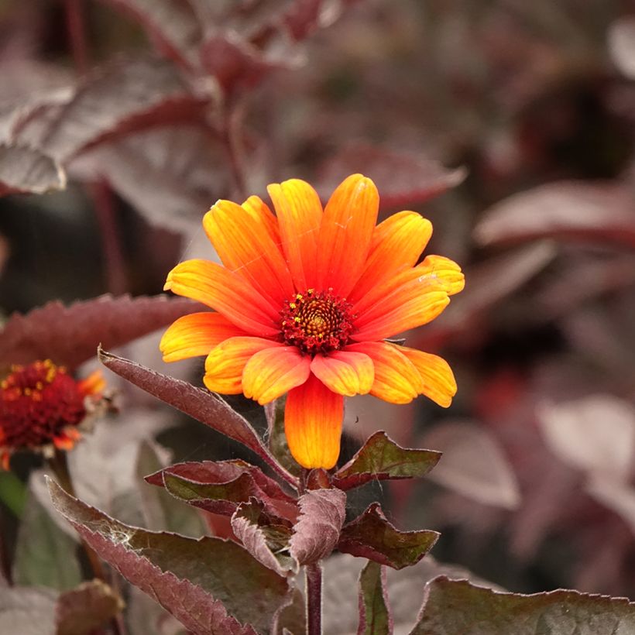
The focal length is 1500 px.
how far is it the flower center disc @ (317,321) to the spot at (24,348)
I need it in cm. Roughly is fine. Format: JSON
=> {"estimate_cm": 9}
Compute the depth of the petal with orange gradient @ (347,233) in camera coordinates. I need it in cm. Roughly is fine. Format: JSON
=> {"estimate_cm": 31}
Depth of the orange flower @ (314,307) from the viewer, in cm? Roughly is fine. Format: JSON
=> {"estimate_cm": 31}
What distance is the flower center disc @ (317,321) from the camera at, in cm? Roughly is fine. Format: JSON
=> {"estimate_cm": 31}
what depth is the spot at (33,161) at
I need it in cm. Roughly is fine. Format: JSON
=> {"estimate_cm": 35}
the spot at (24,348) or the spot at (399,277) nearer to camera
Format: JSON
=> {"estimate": "spot at (399,277)"}
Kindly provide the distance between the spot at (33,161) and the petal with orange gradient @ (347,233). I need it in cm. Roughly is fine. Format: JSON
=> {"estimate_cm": 8}
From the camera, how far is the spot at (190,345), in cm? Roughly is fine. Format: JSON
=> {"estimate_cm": 29}
